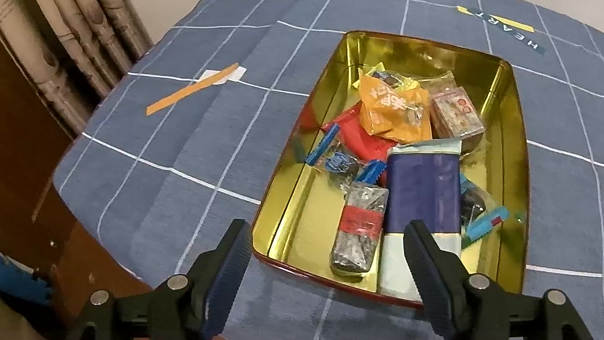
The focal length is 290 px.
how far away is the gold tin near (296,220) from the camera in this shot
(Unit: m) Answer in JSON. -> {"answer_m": 0.223}
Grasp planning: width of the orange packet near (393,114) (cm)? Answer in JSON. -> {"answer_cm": 4.0}
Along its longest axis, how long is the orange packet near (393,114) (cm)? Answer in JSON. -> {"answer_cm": 5.7}
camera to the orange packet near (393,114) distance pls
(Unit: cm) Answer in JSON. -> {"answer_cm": 22.6}
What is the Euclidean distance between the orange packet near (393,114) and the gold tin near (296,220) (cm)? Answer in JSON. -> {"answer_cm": 11.4}
